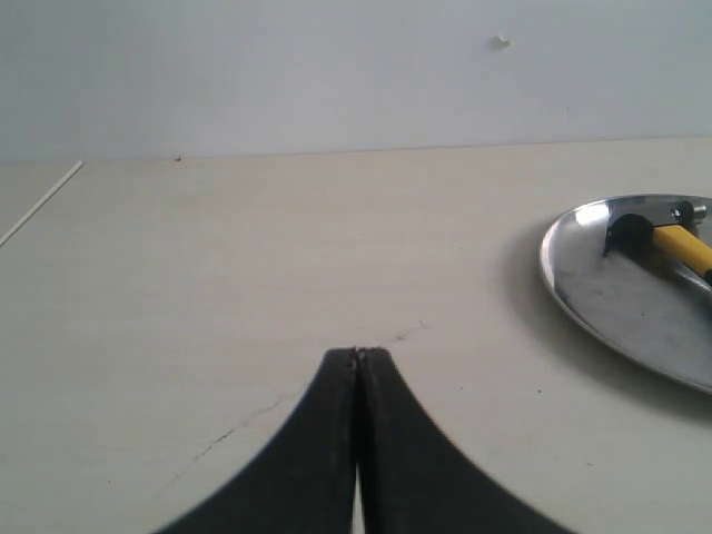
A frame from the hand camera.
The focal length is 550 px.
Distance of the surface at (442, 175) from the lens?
62.0 centimeters
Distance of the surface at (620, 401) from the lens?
33.9 centimeters
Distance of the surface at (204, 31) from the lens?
61.1 centimeters
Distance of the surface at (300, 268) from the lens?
47.8 centimeters
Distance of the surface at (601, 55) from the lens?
62.2 centimeters
